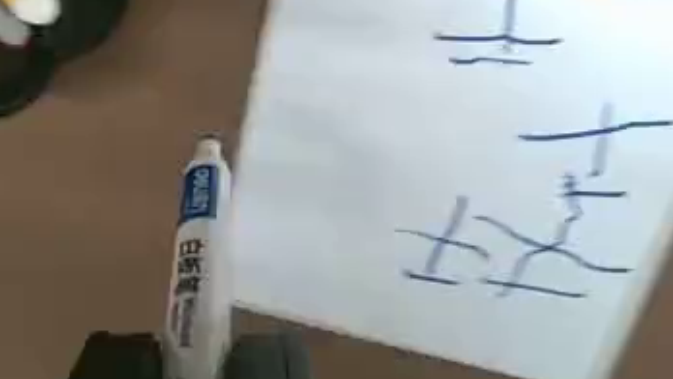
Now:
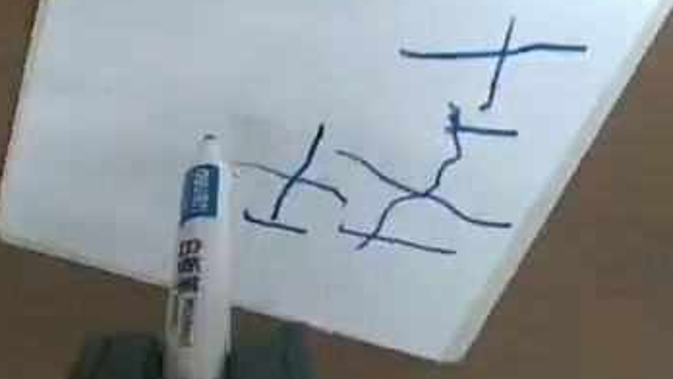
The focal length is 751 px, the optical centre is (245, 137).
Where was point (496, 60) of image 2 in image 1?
[599, 137]
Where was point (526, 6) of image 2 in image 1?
[619, 94]
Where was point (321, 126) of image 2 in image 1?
[461, 198]
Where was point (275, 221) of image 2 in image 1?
[430, 275]
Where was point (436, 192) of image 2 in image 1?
[561, 246]
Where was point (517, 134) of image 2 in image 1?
[625, 194]
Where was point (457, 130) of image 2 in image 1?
[573, 194]
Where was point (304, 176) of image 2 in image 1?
[450, 238]
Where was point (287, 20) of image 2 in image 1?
[429, 118]
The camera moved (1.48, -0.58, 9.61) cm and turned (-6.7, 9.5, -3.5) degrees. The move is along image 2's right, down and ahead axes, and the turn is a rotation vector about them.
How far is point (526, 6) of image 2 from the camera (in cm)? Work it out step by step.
Match in image 1: (619, 94)
Lens distortion: small
With the camera's turn undone = (619, 94) rotated by (6.7, -9.5, 3.5) degrees = (482, 29)
Parallax in x = 482 - 526 = -44 px
Pixels from centre = 482 - 245 = 237 px
Depth = (focal length * move right - pixels from centre * move ahead) / parallax = (751 * 1.48 - 237 * 9.61) / (-44) = (1111.48 - 2277.57) / (-44) = -1166.09 / (-44) = 26.5 cm
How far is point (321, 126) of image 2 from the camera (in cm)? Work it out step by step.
Match in image 1: (461, 198)
Lens distortion: small
With the camera's turn undone = (461, 198) rotated by (6.7, -9.5, 3.5) degrees = (329, 118)
Parallax in x = 329 - 321 = 8 px, too small to triangulate
Depth ~ 29.6 cm
